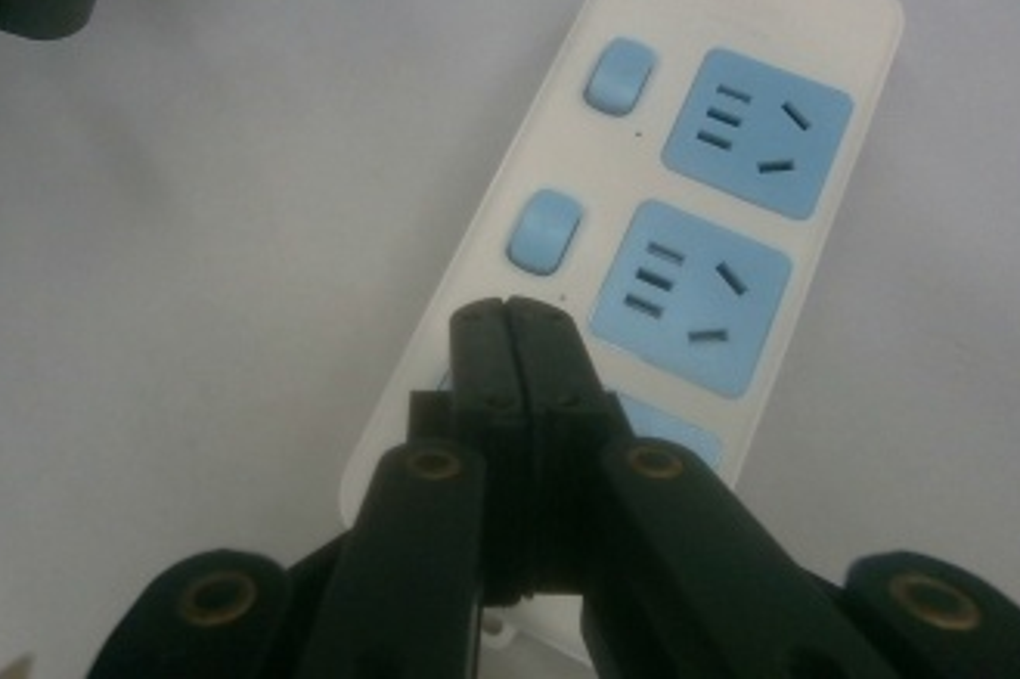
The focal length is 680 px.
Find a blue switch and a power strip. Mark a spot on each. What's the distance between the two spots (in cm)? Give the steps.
Blue switch: pixel (547, 227), depth: about 14.3 cm
Power strip: pixel (782, 13), depth: about 15.6 cm
Difference across the image: about 7.7 cm
Depth difference = 15.6 - 14.3 = 1.3 cm
Distance = sqrt(difference across the image^2 + depth difference^2) = sqrt(7.7^2 + 1.3^2) = 7.8 cm
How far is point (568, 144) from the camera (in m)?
0.150
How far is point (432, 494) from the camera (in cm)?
6.6
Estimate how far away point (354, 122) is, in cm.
18.7
